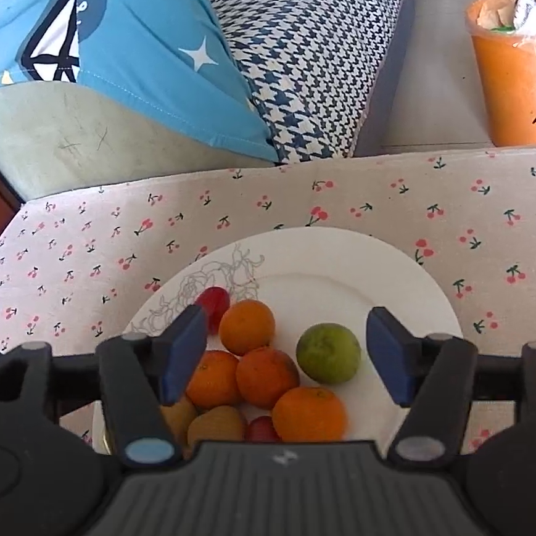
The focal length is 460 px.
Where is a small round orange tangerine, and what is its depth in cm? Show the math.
Location: (247, 325)
Edges: (219, 337), (273, 315)
Size in the image = sqrt((273 - 219)^2 + (337 - 315)^2) = 58 px
Real size: about 3.1 cm
Distance = focal length * real size / size in the image = 460 * 3.1 / 58 = 24.6 cm
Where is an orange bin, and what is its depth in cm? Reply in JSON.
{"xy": [531, 78], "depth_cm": 57.6}
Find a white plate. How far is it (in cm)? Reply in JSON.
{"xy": [313, 276], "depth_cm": 26.7}
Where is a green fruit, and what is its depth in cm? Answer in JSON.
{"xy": [329, 351], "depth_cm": 19.9}
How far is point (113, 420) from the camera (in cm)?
6.3
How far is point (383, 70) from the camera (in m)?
0.791
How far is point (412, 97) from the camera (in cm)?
95.3
